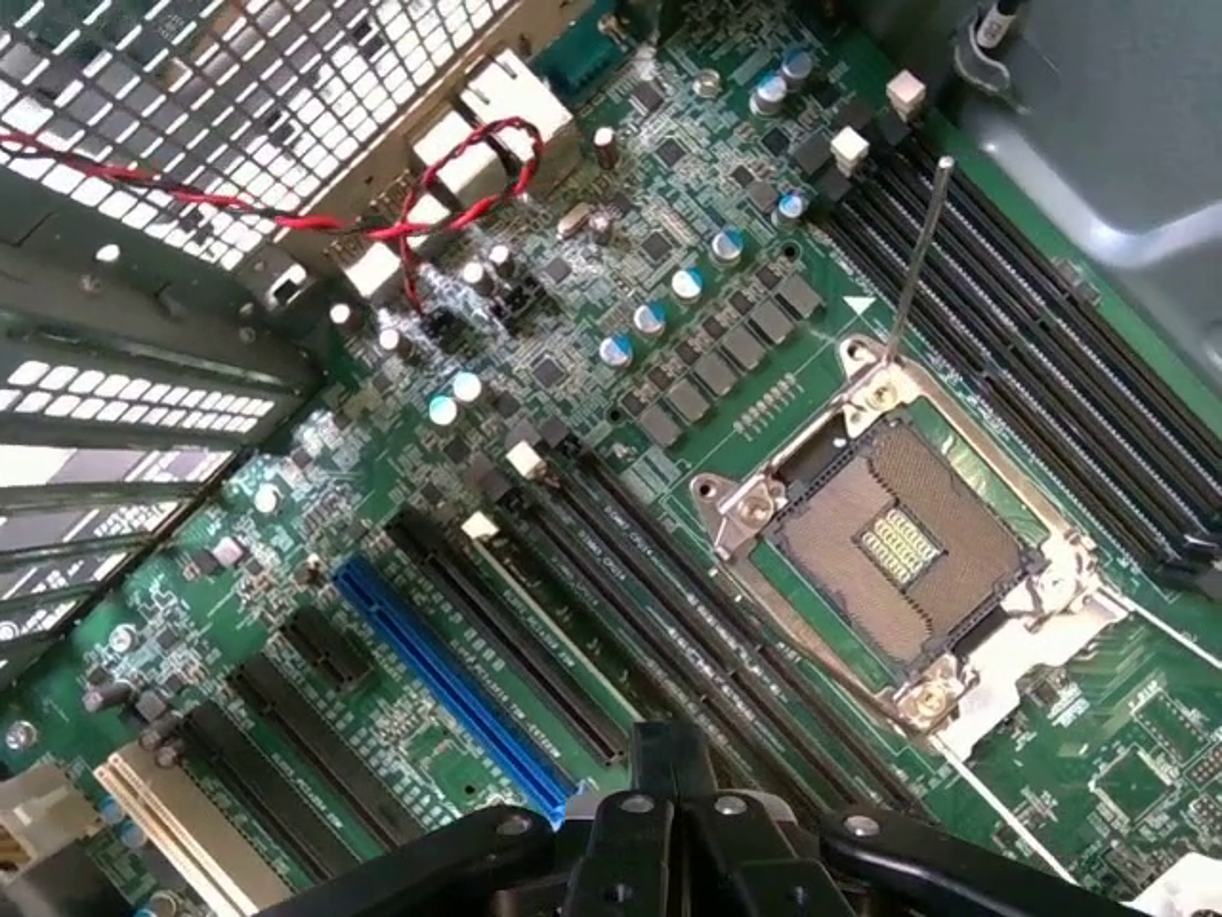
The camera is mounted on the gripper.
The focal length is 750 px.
Report the depth value at the empty CPU socket. [millimetres] Just the number.
Answer: 207
Set the gripper width for the empty CPU socket: how wide is it? [millimetres] Just the number.
Answer: 58
